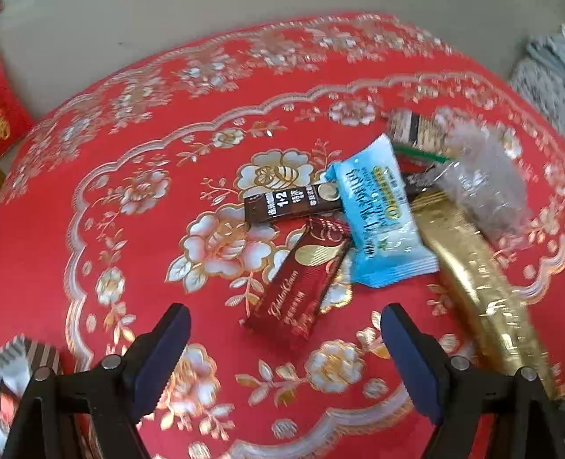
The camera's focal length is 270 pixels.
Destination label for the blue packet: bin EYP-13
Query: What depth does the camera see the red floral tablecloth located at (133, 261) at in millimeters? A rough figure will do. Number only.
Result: 169
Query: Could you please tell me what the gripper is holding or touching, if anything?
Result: The gripper is open and isn't holding anything.
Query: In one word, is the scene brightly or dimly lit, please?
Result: Brightly
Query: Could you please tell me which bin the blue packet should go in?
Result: Bin EYP-13
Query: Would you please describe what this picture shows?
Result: Several small wrapped packets, including dark red, blue and gold ones, lie on a red cloth with a floral pattern, with two dark gripper fingers in the foreground.
